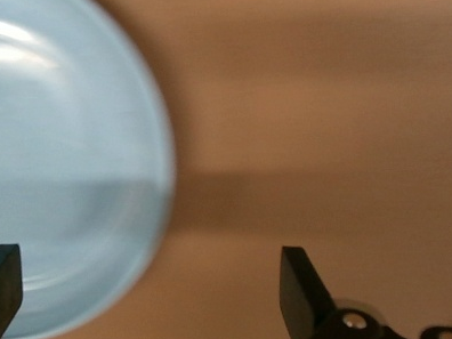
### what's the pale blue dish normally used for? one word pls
eating

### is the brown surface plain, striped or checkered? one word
plain

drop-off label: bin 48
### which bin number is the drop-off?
bin 48

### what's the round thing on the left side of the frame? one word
plate

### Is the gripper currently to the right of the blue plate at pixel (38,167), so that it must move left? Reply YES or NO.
YES.

